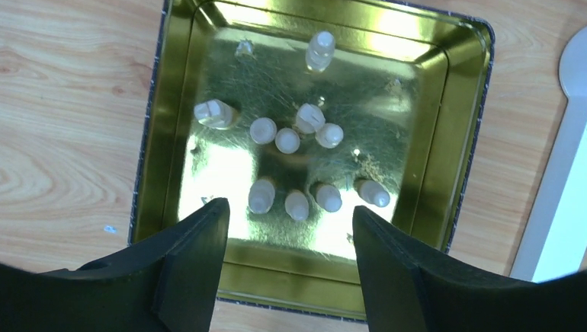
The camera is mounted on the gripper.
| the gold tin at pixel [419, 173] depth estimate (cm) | 22 |
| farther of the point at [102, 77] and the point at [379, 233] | point at [102, 77] |
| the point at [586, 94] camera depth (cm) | 21 |
